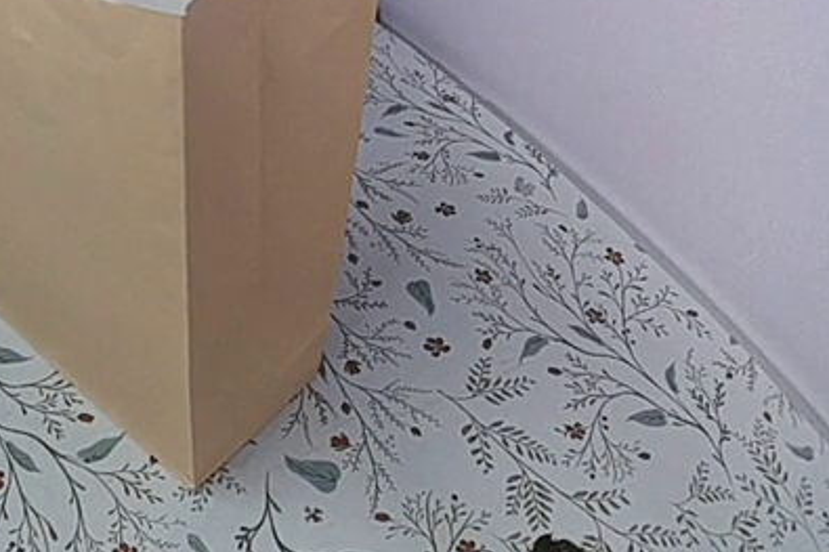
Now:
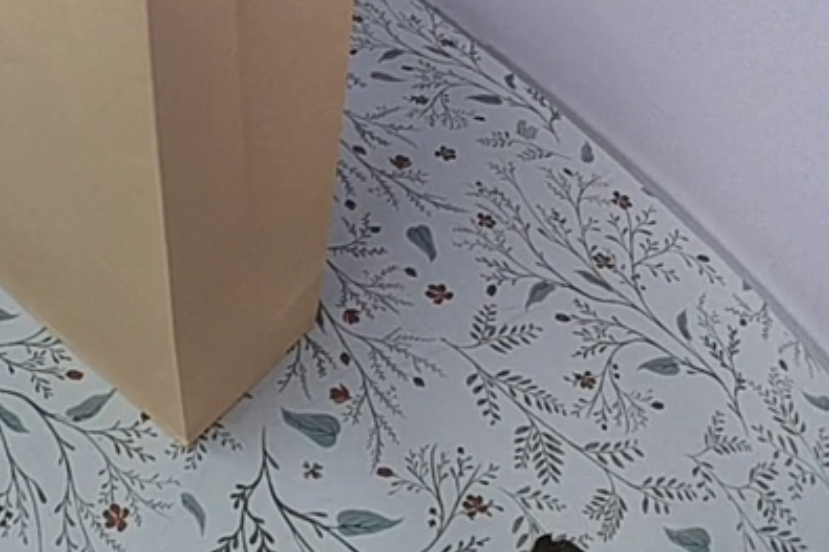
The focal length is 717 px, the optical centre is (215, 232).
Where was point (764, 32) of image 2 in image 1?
[756, 96]
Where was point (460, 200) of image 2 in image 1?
[459, 255]
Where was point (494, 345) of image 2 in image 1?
[488, 397]
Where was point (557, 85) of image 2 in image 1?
[554, 141]
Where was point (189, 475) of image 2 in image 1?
[196, 517]
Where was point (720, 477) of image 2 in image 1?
[704, 524]
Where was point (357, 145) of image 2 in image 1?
[361, 200]
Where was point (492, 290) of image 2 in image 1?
[487, 344]
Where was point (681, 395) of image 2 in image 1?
[667, 446]
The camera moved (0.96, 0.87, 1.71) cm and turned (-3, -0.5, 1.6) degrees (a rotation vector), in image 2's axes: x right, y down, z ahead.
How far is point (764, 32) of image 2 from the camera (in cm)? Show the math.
In image 1: (756, 96)
Lens distortion: too large to triangulate
Depth by eye ≈ 38.5 cm
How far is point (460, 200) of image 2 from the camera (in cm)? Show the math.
In image 1: (459, 255)
Lens distortion: too large to triangulate
Depth by eye ≈ 49.0 cm
